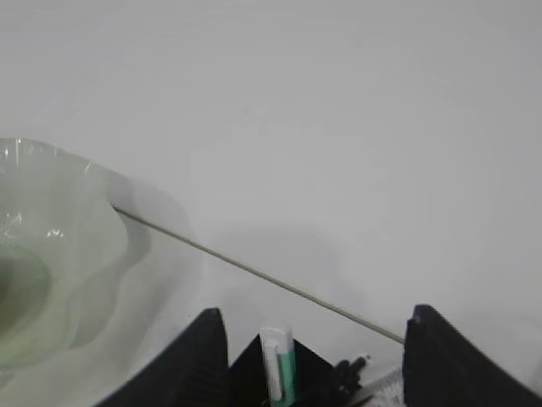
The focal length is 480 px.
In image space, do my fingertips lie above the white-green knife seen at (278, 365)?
Yes.
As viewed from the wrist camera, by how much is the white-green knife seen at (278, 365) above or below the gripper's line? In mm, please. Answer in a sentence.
Offset is 81 millimeters down.
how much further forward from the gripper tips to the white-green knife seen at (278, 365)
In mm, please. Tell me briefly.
Estimated 77 millimeters.
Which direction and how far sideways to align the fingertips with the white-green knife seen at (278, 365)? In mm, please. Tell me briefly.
15 millimeters left or so.
